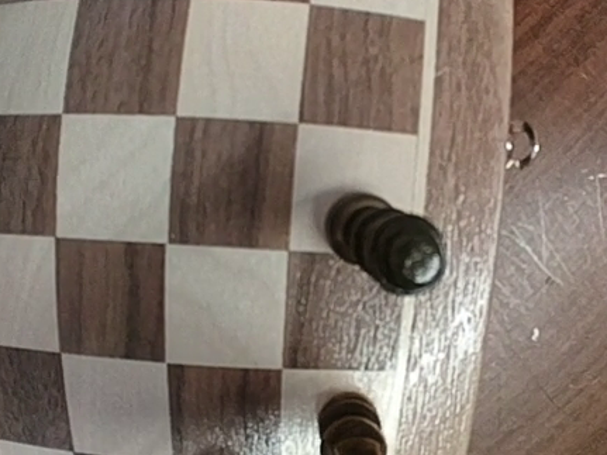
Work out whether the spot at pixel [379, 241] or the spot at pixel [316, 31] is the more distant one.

The spot at pixel [316, 31].

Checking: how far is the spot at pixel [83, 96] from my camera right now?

4.2 inches.

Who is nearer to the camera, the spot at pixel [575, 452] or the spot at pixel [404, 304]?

The spot at pixel [404, 304].

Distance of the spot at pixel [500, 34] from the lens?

4.4 inches.

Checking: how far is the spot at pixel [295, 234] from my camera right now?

4.5 inches.

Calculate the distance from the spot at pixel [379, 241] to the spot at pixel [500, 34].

3.1 inches.

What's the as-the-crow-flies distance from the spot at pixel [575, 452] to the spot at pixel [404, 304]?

4.6 inches.

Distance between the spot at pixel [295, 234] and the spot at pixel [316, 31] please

2.0 inches.

